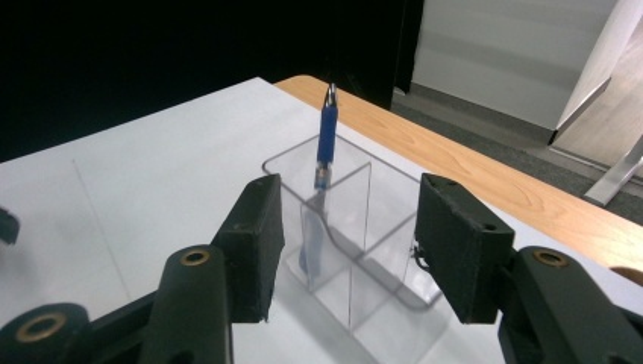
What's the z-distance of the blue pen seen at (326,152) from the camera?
23.1 cm

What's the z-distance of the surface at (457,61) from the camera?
161.3 cm

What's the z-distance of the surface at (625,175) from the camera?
123.3 cm

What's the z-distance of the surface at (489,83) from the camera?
154.3 cm

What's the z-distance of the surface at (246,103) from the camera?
49.6 cm

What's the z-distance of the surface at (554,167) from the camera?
136.8 cm

